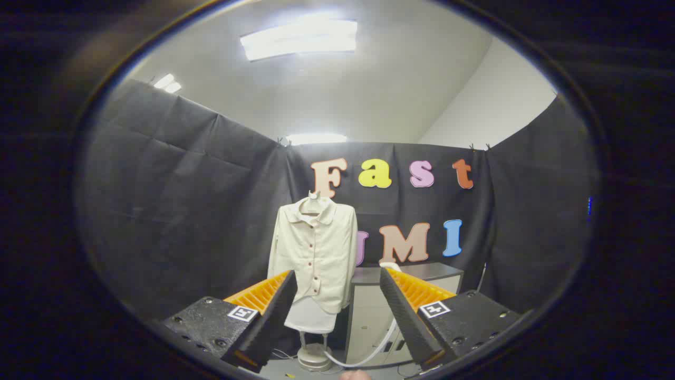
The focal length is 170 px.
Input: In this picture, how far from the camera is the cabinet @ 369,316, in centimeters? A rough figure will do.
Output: The cabinet @ 369,316 sits about 59 centimeters away.
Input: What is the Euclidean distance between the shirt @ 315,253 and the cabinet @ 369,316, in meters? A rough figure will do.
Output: Estimated: 0.43 meters.
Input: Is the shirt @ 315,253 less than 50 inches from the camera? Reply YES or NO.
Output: YES
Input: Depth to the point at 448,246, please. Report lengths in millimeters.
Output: Depth: 1004 millimeters.
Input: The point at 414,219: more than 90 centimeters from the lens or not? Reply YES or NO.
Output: YES
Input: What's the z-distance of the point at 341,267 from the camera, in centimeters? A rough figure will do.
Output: 70 centimeters from the camera.
